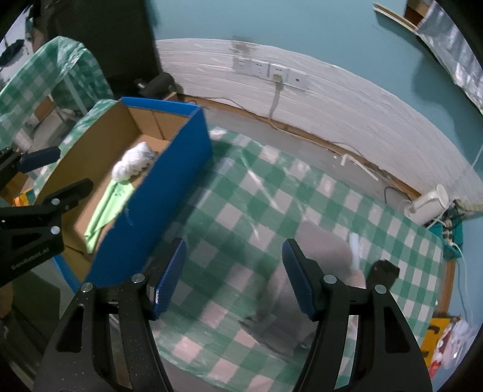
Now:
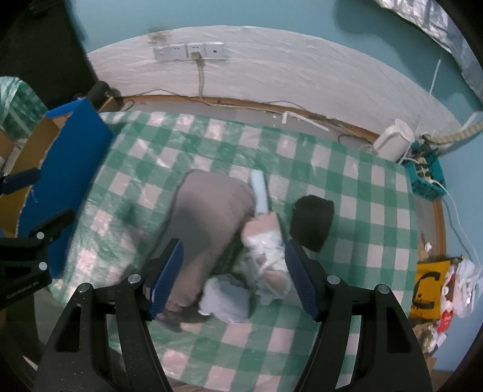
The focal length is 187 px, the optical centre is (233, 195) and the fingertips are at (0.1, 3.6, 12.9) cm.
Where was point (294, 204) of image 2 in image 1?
[373, 265]
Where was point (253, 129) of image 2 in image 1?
[356, 194]
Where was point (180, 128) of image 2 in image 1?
[295, 173]
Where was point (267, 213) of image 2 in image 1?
[358, 271]
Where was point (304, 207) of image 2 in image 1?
[382, 270]
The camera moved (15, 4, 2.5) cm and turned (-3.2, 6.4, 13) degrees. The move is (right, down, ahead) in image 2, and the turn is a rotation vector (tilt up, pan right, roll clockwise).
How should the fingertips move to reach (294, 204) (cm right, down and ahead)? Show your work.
In image 1: (373, 265)
Lens distortion: too large to triangulate
Depth by eye ≈ 23.7 cm
Right of the camera ≈ 8.0 cm
Down from the camera ≈ 1.2 cm
Offset = (right, down, depth) - fingertips = (8.0, 1.2, 23.7) - (0.1, 3.6, 12.9) = (7.9, -2.4, 10.8) cm
Would the fingertips close on that exact spot? no
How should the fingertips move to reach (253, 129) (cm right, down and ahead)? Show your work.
In image 1: (356, 194)
Lens distortion: too large to triangulate
Depth by eye ≈ 28.4 cm
Right of the camera ≈ 3.1 cm
Down from the camera ≈ -10.5 cm
Offset = (right, down, depth) - fingertips = (3.1, -10.5, 28.4) - (0.1, 3.6, 12.9) = (3.0, -14.1, 15.5) cm
Would the fingertips close on that exact spot? no
